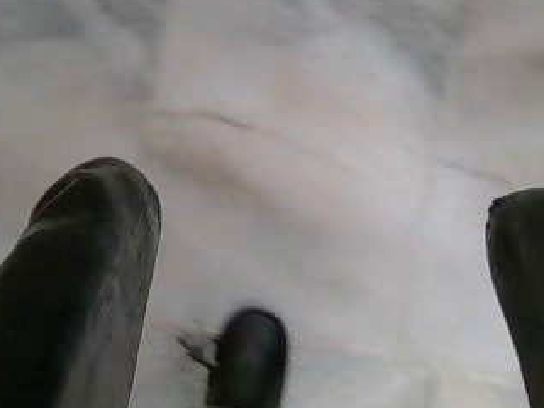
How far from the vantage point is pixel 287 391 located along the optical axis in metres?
0.63

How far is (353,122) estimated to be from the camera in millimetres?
640

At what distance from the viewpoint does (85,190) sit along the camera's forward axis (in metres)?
0.09

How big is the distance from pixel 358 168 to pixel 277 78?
11.5 cm

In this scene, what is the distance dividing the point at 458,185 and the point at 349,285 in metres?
0.14

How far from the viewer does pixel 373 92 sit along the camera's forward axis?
640 mm

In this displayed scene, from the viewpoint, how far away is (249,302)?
25.11 inches

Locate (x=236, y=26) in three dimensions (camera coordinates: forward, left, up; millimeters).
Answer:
(650, 35, 171)

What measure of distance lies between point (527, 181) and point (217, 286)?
0.993ft

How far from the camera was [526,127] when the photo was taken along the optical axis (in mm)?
631

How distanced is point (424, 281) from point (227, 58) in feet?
0.92

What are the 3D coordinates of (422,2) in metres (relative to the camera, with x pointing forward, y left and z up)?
(0.640, -0.143, 0.192)

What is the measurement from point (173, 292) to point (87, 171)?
1.838 feet

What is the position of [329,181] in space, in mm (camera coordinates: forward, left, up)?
(639, -53, 21)

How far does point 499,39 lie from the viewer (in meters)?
0.64

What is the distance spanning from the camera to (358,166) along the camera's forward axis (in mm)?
638

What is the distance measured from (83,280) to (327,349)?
22.86 inches

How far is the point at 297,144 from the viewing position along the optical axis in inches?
25.27
